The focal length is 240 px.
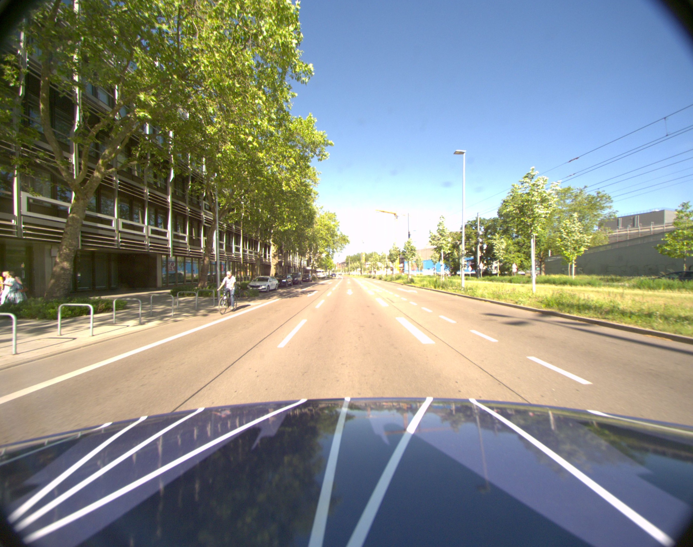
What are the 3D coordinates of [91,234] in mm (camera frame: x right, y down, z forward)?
(-15680, -2564, 14883)

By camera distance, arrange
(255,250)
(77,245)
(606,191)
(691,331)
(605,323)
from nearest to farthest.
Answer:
(691,331), (605,323), (77,245), (255,250), (606,191)

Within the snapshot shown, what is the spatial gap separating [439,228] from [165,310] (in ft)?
63.6

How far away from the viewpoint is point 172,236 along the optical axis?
2187 cm

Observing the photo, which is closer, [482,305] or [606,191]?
[482,305]

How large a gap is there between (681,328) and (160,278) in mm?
29263

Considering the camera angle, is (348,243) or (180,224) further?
(348,243)

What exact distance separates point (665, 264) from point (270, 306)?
46467 millimetres

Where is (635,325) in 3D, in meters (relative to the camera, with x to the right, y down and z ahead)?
(6.97, 1.19, 5.89)

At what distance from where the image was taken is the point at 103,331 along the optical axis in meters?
7.58

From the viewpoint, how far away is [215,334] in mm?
7092

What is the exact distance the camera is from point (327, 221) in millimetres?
56961

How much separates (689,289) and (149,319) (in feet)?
81.8

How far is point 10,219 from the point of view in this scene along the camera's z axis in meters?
11.3

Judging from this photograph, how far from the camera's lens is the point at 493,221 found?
5255 centimetres

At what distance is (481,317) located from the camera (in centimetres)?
832

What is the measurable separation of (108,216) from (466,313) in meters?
23.9

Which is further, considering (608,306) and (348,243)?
(348,243)

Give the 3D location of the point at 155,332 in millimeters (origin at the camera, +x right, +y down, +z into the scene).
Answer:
(-6101, 1789, 7724)

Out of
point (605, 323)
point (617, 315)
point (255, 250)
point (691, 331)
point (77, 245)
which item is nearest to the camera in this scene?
point (691, 331)

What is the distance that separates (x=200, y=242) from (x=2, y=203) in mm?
16024

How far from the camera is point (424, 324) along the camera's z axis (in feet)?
25.1

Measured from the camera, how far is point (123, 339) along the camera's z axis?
6.78 m
